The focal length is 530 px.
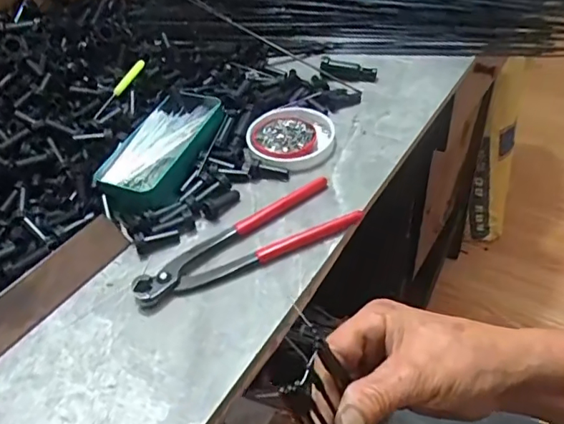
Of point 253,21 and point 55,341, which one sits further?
point 253,21

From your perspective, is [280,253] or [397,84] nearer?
[280,253]

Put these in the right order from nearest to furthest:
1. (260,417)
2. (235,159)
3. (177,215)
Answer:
(177,215) < (235,159) < (260,417)

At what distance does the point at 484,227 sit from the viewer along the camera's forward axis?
59.67 inches

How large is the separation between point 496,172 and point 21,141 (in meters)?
1.192

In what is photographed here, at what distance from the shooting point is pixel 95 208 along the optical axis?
49.7 cm

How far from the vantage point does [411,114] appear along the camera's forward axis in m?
0.595

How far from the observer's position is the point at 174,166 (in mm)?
516

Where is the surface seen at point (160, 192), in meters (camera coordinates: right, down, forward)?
(-0.114, -0.018, 0.498)

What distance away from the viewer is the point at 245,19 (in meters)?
0.773

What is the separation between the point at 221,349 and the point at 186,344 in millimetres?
27

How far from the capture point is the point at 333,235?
0.462 m

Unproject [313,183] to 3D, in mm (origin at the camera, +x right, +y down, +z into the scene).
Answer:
(30, -27, 501)

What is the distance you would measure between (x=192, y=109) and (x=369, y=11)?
1.086 feet

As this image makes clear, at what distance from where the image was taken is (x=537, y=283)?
146.5cm

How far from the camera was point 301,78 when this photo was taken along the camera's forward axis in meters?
0.656

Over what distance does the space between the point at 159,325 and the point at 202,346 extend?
1.67 inches

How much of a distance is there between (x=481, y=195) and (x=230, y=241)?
112.5 centimetres

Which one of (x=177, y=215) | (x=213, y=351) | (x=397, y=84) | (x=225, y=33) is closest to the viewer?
(x=213, y=351)

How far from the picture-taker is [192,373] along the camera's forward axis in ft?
1.239

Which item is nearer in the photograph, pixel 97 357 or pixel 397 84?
pixel 97 357

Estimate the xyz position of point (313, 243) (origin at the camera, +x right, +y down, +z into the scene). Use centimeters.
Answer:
(2.7, 2.7, 45.8)

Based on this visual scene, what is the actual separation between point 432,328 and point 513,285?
4.207 ft
